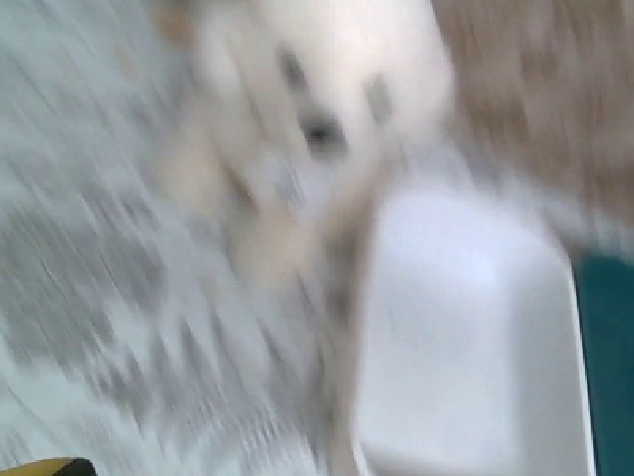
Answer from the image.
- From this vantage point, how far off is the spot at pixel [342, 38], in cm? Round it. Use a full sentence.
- The camera is separated from the spot at pixel [342, 38] by 30 cm.
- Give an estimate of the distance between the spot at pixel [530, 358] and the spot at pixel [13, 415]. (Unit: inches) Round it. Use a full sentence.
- The straight-line distance between the spot at pixel [530, 358] and the spot at pixel [13, 415] is 13 in.
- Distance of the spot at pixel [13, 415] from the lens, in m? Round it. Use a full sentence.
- In camera coordinates, the spot at pixel [13, 415] has a depth of 0.33 m.
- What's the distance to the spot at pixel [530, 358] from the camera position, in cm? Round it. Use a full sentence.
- The distance from the camera to the spot at pixel [530, 358] is 45 cm.
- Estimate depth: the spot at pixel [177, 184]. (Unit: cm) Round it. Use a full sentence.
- The z-distance from the camera to the spot at pixel [177, 184] is 43 cm.
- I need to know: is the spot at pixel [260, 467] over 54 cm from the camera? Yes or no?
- no
